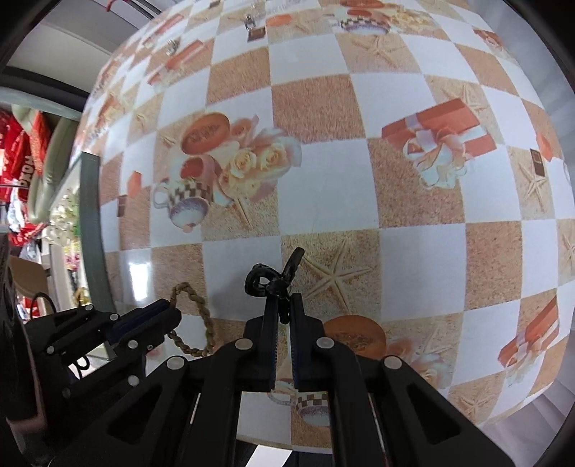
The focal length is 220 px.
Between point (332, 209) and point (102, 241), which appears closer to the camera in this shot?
point (332, 209)

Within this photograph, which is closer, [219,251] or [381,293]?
[381,293]

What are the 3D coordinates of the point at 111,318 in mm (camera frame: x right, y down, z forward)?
(-125, 54, 120)

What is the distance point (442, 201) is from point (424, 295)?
0.07 meters

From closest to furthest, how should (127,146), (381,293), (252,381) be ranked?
(252,381) < (381,293) < (127,146)

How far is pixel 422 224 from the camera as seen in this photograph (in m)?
0.12

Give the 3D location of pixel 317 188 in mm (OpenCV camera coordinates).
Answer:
(24, -38, 145)

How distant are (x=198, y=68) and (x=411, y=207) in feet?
0.84

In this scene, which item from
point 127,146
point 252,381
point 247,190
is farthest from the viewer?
point 127,146

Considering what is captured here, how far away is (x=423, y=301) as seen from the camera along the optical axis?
0.409 feet

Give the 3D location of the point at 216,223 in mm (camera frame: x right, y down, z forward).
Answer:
(-51, -17, 167)

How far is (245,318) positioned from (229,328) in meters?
0.02

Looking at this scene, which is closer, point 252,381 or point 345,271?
point 252,381

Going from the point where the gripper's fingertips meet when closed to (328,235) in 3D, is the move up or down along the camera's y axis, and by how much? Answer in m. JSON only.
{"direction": "up", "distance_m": 0.043}

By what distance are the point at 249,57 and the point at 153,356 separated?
0.34 meters

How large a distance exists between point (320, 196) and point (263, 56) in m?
0.15

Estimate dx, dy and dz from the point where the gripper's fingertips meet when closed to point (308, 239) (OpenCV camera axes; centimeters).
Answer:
(1.7, -4.1, 1.8)

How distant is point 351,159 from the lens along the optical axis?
0.14m

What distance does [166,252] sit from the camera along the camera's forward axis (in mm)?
184

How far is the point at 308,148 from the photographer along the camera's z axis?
0.15m

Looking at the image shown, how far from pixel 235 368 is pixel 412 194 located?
141 millimetres

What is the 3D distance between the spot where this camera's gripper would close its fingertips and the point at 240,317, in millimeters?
52

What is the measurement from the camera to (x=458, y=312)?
0.12 m

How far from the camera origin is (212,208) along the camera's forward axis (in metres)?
0.17

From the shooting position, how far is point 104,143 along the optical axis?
0.23 m

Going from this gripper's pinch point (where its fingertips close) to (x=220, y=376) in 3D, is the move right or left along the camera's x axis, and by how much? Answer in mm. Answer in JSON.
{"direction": "left", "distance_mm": 20}

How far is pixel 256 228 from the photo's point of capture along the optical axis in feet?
0.52
